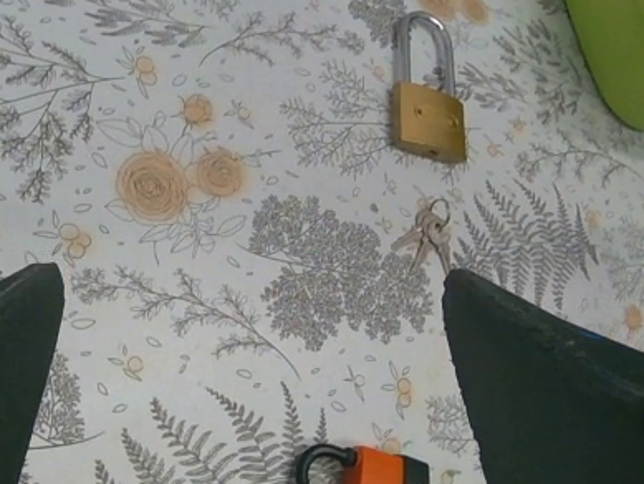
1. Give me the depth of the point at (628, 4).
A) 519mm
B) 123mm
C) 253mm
A
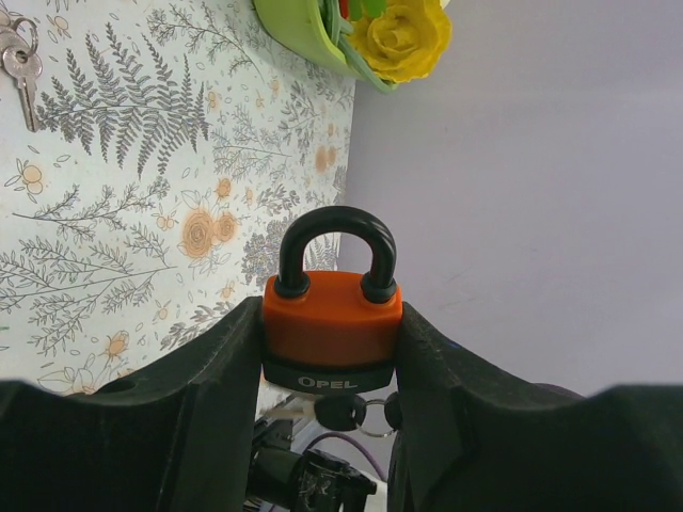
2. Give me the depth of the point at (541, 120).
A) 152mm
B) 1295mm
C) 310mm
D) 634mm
D
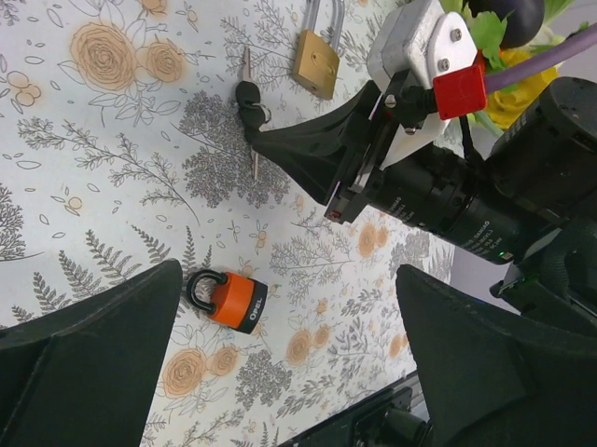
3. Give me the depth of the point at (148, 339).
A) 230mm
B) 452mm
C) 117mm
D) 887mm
C
